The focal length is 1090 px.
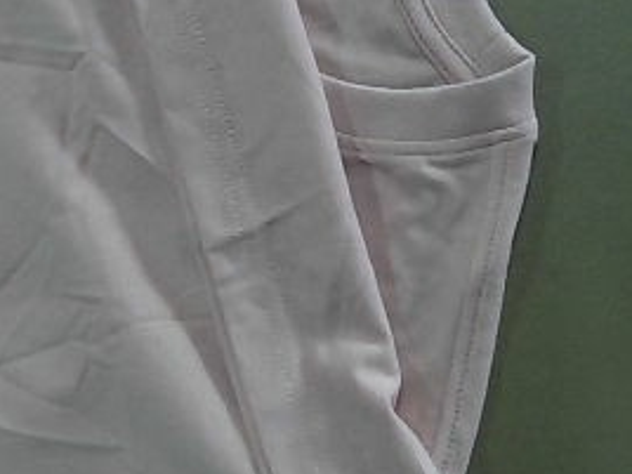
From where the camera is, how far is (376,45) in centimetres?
33.9

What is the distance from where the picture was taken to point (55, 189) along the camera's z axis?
1.176 ft

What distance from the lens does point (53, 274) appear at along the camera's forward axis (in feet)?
1.177

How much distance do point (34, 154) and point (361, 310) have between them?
120 mm

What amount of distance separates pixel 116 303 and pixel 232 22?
0.097 m

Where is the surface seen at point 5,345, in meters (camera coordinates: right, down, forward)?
(-0.101, 0.035, 0.362)

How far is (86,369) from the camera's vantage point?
14.03 inches

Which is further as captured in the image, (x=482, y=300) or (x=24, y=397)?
(x=24, y=397)

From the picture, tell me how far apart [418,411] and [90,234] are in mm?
119

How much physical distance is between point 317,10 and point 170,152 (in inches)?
2.55

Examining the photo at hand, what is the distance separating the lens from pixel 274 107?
0.342 m

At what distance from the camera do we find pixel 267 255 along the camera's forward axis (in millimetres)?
344

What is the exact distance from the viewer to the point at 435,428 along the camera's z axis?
1.096 feet

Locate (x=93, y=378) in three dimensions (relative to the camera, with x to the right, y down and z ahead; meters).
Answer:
(-0.072, 0.045, 0.356)

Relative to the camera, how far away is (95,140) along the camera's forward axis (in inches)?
14.02

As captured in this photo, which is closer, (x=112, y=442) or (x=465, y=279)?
(x=465, y=279)

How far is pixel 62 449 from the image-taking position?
35.8 centimetres

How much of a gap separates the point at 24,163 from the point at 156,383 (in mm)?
84

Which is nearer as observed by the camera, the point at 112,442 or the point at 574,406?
the point at 574,406

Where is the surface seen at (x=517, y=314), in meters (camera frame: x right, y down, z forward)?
(0.061, 0.023, 0.328)

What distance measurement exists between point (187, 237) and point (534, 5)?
13.0 centimetres
